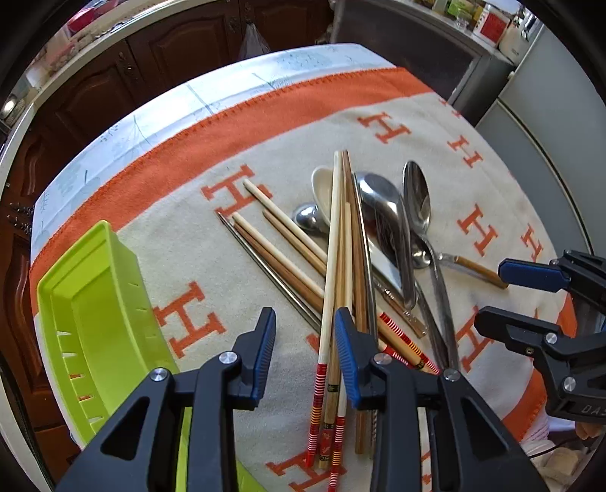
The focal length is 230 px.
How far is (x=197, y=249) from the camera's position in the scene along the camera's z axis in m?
0.171

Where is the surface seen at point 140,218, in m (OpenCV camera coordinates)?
(-0.148, -0.036, 0.176)

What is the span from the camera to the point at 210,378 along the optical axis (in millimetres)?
65

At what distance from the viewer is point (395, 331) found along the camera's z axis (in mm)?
156

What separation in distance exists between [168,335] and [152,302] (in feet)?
0.100

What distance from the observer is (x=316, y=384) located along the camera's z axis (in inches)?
5.41

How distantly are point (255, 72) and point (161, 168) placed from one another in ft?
0.656

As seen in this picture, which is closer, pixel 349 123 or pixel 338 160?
pixel 338 160

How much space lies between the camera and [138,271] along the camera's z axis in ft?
0.523

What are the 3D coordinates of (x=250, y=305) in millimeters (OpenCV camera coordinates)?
(-36, 35, 161)

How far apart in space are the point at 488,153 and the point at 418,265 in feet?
0.778

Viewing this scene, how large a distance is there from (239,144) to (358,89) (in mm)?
177

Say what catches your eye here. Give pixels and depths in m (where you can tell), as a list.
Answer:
- lime-green tray (87, 302)
- white ceramic spoon (322, 185): 0.162 m

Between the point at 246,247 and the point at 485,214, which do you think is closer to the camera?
the point at 246,247

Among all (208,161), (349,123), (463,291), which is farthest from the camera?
(349,123)

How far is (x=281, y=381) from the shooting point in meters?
0.146

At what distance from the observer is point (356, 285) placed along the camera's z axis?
0.499 feet

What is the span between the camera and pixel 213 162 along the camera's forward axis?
0.639 feet
